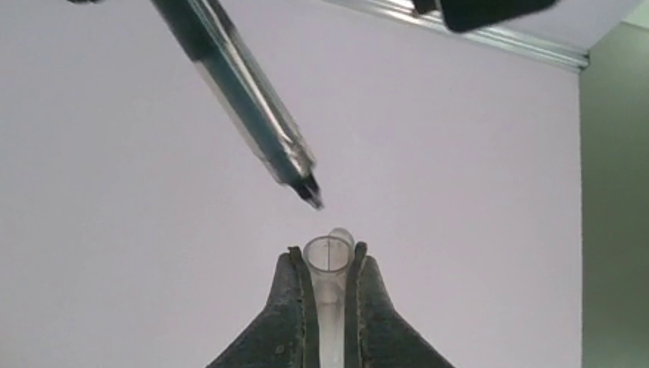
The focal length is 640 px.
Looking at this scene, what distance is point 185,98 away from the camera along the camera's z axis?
2.897ft

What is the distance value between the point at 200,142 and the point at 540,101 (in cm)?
53.3

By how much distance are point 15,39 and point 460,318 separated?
70.5 cm

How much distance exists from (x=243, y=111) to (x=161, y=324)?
708 mm

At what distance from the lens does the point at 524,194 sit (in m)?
0.939

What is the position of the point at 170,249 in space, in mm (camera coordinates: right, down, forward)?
(-194, 82, 810)

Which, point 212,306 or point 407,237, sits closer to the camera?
point 212,306

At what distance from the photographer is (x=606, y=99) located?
1.068m

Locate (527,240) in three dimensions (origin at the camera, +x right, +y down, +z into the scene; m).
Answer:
(0.293, 0.081, 0.914)

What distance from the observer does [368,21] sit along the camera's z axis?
3.239 ft

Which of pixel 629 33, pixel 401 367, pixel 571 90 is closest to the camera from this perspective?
pixel 401 367

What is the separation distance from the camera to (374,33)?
98.2cm

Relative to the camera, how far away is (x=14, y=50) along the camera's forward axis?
2.806ft

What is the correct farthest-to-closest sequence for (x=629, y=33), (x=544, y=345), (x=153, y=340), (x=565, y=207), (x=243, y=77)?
(x=629, y=33) > (x=565, y=207) > (x=544, y=345) > (x=153, y=340) > (x=243, y=77)

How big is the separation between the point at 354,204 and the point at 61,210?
37.6 centimetres

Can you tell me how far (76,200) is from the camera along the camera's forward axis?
2.645ft

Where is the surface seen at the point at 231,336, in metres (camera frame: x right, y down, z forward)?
(-0.115, 0.188, 0.788)

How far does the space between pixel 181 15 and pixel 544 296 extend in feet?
2.858

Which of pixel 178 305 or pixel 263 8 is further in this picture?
pixel 263 8

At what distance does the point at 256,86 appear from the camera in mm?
117

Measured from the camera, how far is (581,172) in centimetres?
98.1

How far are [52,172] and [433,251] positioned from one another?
1.675ft

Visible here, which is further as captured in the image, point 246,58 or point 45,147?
point 45,147
